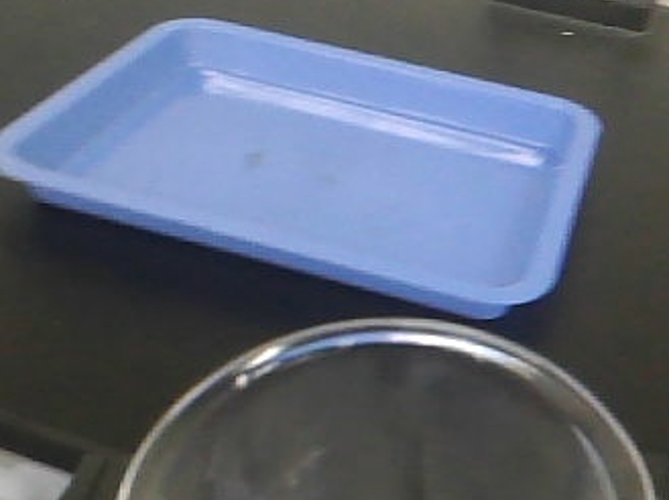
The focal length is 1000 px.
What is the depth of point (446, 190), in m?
0.634
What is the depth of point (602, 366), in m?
0.504
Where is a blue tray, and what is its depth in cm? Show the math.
Location: (393, 177)
Edges: (65, 85), (571, 223)
Apparent span = √((571 - 65)² + (223 - 85)²) = 524 px
Actual span ≈ 32.7 cm
Depth = focal length × actual span / apparent span = 1000 × 32.7 / 524 = 62.4 cm
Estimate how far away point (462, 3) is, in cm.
91.9
